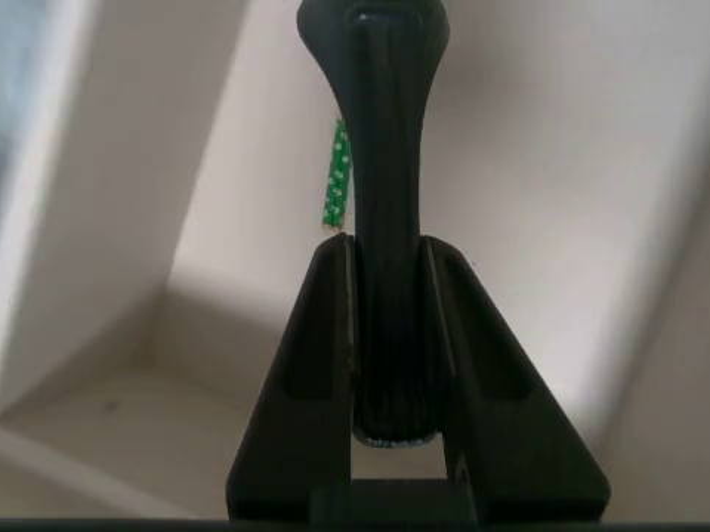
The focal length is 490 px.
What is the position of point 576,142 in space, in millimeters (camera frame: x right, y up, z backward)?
(143, 80, -312)

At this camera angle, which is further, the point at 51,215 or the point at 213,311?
the point at 213,311

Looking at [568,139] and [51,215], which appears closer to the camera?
[51,215]

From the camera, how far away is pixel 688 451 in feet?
0.79

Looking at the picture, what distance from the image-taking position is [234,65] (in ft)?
1.09

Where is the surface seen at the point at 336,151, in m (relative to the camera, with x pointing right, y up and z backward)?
(-0.013, 0.077, -0.322)

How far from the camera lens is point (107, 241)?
0.911ft

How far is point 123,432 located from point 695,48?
0.41 metres

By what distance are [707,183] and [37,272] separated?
1.252ft

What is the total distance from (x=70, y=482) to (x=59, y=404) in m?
0.06

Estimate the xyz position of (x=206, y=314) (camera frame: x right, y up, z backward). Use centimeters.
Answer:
(-11.0, -3.5, -35.4)

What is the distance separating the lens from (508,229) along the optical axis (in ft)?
1.06

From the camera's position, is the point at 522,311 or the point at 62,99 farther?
the point at 522,311

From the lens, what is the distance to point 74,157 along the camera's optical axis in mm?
232

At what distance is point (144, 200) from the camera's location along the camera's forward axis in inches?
11.67

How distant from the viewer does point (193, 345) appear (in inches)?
14.03

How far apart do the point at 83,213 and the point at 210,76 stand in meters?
0.13

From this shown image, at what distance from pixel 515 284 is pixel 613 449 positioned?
4.83 inches

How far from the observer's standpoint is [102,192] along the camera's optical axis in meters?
0.26

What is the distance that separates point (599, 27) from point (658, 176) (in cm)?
10.2

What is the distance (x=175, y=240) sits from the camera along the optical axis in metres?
0.34
